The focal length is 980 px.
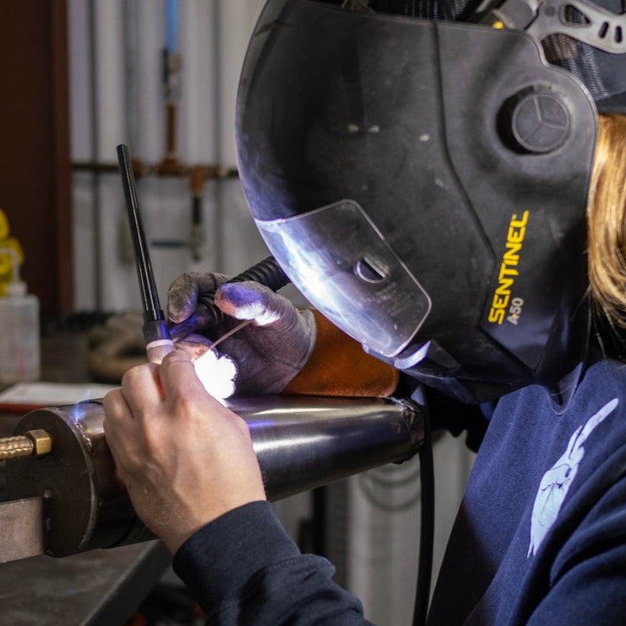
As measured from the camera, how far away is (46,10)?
9.53ft

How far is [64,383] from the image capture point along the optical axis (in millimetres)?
2200

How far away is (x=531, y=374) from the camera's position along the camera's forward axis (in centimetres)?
78

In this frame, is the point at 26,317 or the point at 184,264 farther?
the point at 184,264

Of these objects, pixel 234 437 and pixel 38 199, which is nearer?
pixel 234 437

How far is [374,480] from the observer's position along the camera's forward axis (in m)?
2.86

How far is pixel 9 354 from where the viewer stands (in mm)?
2244

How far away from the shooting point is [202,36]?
281 centimetres

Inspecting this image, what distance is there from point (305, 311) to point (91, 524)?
45cm

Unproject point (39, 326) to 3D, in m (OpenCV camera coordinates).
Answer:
(-0.77, 0.04, 2.75)

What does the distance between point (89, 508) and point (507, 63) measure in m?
0.48

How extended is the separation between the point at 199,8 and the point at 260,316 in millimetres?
1968

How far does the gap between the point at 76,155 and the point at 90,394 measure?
1103 mm

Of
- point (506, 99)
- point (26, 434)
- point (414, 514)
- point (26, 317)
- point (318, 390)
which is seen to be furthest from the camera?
point (414, 514)

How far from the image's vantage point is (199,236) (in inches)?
112

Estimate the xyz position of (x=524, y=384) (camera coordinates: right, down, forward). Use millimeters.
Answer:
(173, 59, 799)

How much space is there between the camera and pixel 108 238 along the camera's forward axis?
2.94 meters

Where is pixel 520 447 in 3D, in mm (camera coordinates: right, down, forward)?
(207, 134, 969)

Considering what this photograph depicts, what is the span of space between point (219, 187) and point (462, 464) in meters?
1.07

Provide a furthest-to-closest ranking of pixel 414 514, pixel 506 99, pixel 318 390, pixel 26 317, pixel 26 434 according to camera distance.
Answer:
pixel 414 514 → pixel 26 317 → pixel 318 390 → pixel 26 434 → pixel 506 99

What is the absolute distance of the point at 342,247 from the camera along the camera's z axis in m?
0.74

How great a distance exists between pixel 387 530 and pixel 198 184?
1.16 metres

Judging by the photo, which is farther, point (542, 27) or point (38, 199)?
point (38, 199)
